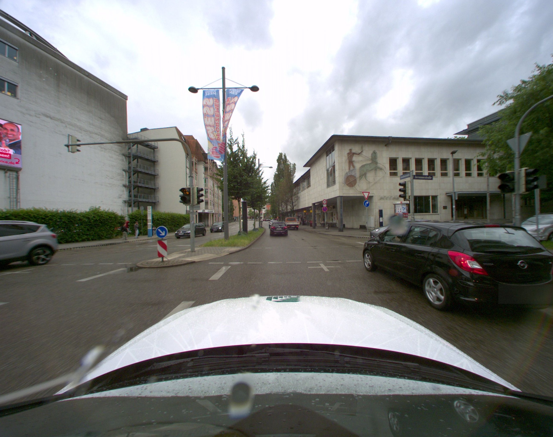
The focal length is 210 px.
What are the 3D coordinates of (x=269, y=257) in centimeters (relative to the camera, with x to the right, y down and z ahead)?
(-44, 164, 862)

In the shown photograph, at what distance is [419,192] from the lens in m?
23.2

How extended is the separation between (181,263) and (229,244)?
16.6 ft

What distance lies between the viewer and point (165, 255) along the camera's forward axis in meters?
7.46

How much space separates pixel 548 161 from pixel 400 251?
39.6 ft

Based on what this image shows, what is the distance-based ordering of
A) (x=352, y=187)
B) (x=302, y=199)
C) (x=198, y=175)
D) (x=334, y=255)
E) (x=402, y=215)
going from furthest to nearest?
(x=198, y=175) > (x=302, y=199) > (x=352, y=187) > (x=402, y=215) > (x=334, y=255)

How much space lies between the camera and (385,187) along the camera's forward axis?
74.5ft

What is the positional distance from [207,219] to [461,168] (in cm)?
5992

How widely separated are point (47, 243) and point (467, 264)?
42.3 ft

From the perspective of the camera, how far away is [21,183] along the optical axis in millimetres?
25714

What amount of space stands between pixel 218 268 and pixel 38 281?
4659 mm

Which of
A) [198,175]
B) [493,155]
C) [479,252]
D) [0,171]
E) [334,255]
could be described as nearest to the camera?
[479,252]

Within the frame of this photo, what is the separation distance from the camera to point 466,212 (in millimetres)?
25123

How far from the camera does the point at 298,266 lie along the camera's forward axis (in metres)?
6.75

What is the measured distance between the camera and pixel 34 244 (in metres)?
7.75

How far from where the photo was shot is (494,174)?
10.7 m

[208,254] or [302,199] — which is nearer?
[208,254]

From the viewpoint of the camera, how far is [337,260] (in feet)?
25.1

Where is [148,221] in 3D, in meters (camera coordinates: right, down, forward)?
(-14.55, 0.43, 22.84)

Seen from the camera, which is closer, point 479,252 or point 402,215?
point 479,252

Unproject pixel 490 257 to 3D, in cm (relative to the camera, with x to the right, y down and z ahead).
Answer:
(283, 53, 279)

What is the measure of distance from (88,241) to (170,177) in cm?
2868
